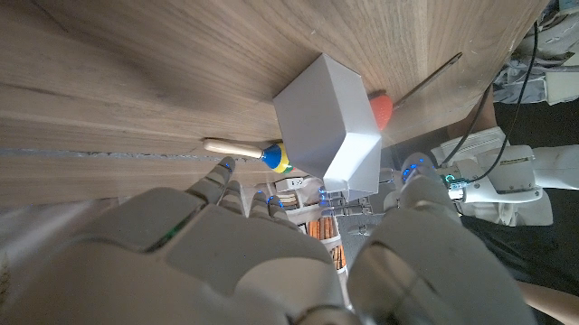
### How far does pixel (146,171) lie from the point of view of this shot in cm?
35.7 cm

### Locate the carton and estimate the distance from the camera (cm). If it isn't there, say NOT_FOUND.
(327,117), 18.5 cm

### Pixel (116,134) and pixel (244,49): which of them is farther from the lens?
pixel (116,134)

